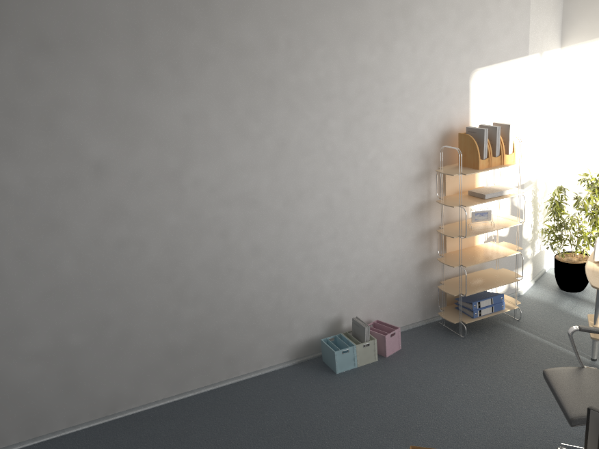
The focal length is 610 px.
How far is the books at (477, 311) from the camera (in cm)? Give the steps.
Endpoints: (455, 307), (504, 308)
Actual size ≈ 41.9 cm
Size in pixels = √((504 − 455)² + (308 − 307)²) = 49 px
Depth = focal length × actual size ÷ size in pixels = 610 × 41.9 ÷ 49 = 521.6 cm
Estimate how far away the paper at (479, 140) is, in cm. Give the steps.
Endpoints: (480, 127), (480, 159)
Actual size ≈ 24.6 cm
Size in pixels = 159 − 127 = 32 px
Depth = focal length × actual size ÷ size in pixels = 610 × 24.6 ÷ 32 = 468.9 cm
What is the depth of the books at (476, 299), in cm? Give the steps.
Endpoints: (455, 301), (503, 301)
Actual size ≈ 41.1 cm
Size in pixels = 503 − 455 = 48 px
Depth = focal length × actual size ÷ size in pixels = 610 × 41.1 ÷ 48 = 522.3 cm
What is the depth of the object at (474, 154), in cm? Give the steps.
Endpoints: (464, 133), (464, 168)
Actual size ≈ 27.4 cm
Size in pixels = 168 − 133 = 35 px
Depth = focal length × actual size ÷ size in pixels = 610 × 27.4 ÷ 35 = 477.5 cm
